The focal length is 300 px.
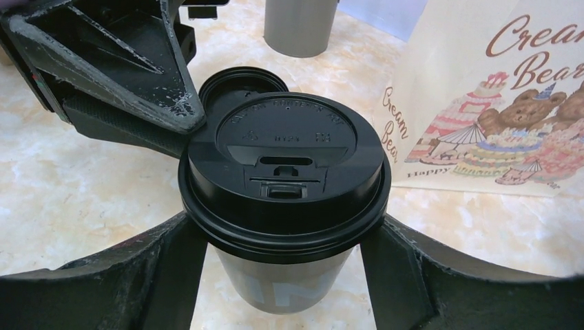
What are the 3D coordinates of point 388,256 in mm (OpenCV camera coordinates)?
(34, 31, 104)

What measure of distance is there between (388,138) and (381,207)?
0.819ft

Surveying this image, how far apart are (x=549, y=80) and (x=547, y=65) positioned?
1.8cm

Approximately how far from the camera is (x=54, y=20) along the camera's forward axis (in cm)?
12.5

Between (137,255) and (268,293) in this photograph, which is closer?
(137,255)

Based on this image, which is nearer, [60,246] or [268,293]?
[268,293]

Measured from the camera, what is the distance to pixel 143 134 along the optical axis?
0.143 meters

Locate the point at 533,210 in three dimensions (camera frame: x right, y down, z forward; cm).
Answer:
(28.0, 5.1, 34.2)

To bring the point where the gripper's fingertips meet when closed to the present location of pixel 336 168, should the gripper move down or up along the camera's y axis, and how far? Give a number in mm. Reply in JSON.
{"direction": "up", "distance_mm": 20}

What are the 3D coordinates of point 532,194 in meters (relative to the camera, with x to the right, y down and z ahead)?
(0.288, 0.033, 0.353)

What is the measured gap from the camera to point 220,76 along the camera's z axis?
0.323 meters

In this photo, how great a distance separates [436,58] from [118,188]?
12.52 inches

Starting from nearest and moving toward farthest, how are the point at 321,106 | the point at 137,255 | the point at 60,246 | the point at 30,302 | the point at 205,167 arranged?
the point at 30,302
the point at 137,255
the point at 205,167
the point at 321,106
the point at 60,246

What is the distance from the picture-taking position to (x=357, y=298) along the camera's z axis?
25.9 centimetres

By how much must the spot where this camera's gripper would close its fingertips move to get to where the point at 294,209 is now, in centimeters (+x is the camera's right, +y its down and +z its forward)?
(0.5, -0.7, -5.4)

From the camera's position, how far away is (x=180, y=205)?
289 mm

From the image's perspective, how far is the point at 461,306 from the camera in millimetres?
61

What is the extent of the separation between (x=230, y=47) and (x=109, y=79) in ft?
1.185

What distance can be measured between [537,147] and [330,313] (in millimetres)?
254

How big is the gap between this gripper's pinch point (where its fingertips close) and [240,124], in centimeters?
4.8

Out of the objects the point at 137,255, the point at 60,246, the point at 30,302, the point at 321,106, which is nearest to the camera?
the point at 30,302

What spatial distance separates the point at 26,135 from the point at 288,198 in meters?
0.356

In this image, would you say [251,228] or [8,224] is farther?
[8,224]

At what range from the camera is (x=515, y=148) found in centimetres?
28.7

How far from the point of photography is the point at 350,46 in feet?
1.632

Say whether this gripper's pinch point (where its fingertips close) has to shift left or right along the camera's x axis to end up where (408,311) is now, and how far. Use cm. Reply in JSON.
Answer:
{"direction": "right", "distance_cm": 3.8}

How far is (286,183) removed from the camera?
101mm
